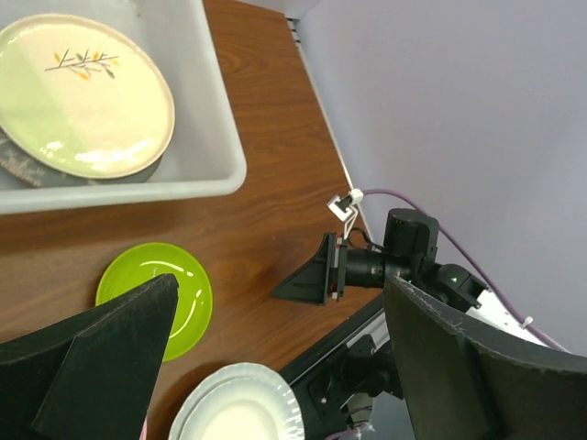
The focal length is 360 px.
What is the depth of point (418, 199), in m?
0.803
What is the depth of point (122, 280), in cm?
44.0
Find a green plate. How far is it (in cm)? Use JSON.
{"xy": [148, 260], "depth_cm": 46.8}
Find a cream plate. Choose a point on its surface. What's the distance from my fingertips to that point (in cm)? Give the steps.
Where the fingertips would meet: at (279, 282), depth ≈ 14.8 cm
Cream plate: at (86, 101), depth ≈ 44.2 cm
Forward = object depth - fingertip depth = 44.2 - 14.8 = 29.4 cm
Right of the fingertips ≈ -25.8 cm
Down from the fingertips ≈ -17.7 cm
Straight-line distance = √(forward² + right² + down²) = √(29.4² + (-25.8)² + (-17.7)²) = 42.9 cm
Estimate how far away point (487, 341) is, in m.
0.080
